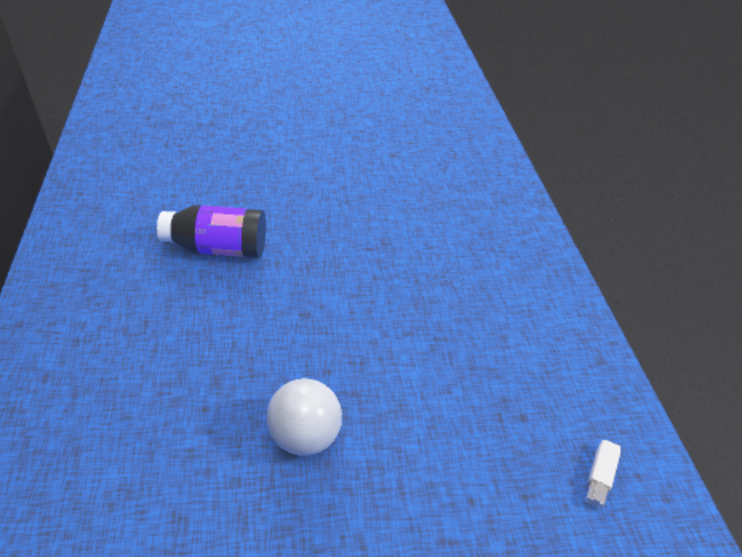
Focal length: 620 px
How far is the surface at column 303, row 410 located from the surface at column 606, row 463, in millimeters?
230 mm
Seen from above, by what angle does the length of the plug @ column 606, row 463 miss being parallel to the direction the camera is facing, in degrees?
23°
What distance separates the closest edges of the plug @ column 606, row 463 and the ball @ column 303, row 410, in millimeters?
185 mm
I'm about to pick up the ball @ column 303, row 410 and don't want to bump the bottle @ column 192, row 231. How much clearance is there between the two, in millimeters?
168 mm
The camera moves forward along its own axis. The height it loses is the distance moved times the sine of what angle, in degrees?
45°
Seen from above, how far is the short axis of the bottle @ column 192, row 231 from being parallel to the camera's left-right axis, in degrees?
90°
